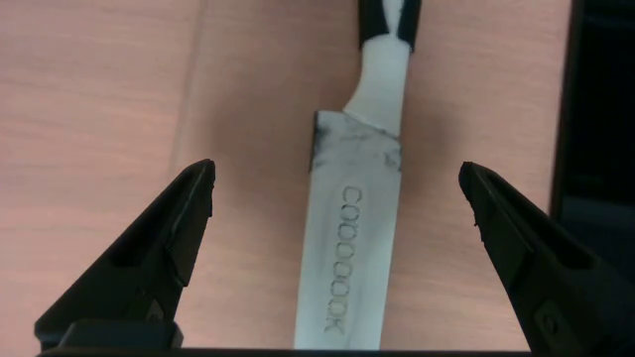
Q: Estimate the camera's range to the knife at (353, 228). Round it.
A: 17 centimeters
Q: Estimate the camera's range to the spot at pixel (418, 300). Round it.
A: 18 centimeters
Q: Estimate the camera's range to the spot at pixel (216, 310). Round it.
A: 18 centimeters
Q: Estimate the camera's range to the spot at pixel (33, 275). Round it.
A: 18 centimeters
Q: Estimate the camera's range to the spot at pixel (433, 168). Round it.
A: 19 centimeters
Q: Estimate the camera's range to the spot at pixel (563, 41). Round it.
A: 19 centimeters
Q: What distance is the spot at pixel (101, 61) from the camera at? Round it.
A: 19 centimeters
